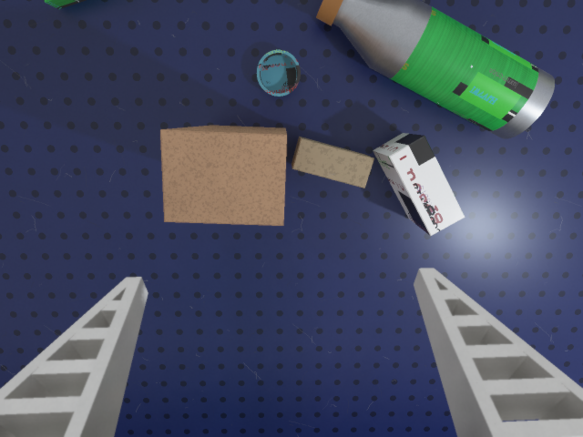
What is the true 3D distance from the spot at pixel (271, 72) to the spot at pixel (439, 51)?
132 mm
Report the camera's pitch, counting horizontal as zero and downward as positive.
75°
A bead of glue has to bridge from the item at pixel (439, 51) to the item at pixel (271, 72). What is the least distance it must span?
32 mm
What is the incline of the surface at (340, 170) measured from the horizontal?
0°
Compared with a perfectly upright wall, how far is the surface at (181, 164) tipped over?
90°
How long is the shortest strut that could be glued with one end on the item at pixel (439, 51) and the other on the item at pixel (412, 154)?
30 mm
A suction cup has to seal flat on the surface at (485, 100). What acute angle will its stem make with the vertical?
34°
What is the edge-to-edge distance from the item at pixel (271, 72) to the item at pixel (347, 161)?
36 mm
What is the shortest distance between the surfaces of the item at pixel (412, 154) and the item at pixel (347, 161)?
7 mm
